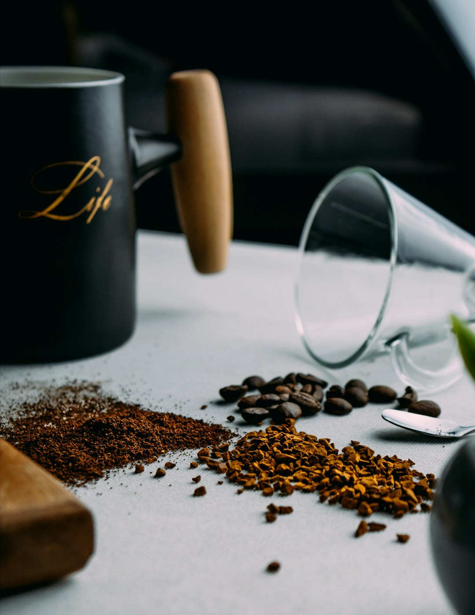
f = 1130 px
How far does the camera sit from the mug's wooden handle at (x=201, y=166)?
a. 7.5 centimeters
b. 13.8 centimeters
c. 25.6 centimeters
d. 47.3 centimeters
d. 47.3 centimeters
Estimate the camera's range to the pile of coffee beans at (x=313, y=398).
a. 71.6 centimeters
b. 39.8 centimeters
b. 39.8 centimeters
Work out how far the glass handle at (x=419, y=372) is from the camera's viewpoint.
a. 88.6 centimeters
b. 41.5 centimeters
b. 41.5 centimeters
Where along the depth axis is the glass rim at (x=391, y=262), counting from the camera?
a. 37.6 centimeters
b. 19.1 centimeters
a. 37.6 centimeters
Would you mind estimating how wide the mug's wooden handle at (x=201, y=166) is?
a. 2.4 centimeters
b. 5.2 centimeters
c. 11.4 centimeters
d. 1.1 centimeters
a. 2.4 centimeters
